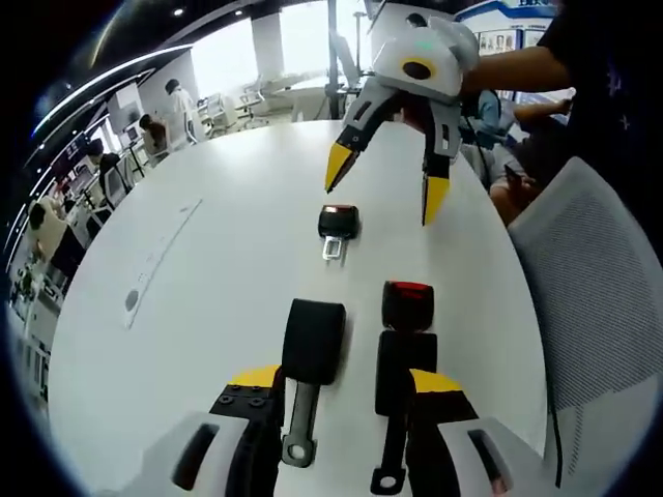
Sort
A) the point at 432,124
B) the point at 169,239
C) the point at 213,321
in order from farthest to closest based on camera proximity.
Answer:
1. the point at 169,239
2. the point at 213,321
3. the point at 432,124

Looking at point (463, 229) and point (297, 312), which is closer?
point (297, 312)

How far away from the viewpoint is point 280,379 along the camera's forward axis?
0.298 ft

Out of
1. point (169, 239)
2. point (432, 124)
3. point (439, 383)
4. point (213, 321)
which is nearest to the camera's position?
point (439, 383)

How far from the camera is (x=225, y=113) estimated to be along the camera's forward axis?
2.677 metres

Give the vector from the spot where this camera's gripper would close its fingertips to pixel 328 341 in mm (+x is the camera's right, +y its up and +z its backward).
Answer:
(-15, -7, -66)

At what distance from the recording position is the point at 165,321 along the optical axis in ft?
0.722

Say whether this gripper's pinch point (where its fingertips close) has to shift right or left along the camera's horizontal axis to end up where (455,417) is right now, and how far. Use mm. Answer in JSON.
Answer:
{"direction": "right", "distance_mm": 38}

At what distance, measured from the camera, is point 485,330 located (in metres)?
0.202

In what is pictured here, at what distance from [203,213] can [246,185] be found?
101 millimetres

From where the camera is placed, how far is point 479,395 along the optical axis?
0.162 m

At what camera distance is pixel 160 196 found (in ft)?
1.401

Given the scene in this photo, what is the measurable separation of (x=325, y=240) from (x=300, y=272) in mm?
53

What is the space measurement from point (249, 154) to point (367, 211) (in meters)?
0.392

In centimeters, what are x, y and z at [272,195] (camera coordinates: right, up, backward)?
(-12.1, 12.3, -35.7)

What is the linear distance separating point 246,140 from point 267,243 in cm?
50.9

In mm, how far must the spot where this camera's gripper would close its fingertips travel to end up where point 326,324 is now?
74

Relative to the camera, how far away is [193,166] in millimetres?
509

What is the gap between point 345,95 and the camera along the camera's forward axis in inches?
28.18

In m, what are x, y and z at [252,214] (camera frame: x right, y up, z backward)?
(-0.146, 0.082, -0.329)

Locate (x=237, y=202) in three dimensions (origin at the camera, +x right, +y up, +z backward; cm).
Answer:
(-18.9, 11.4, -35.5)

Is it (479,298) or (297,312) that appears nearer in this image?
(297,312)

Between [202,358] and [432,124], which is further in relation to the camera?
[202,358]

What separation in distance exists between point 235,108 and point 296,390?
4217 millimetres

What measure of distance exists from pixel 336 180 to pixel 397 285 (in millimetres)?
120

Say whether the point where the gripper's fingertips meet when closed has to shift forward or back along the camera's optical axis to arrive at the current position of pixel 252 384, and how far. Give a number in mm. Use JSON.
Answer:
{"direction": "back", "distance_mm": 33}

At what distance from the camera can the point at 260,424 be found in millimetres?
57
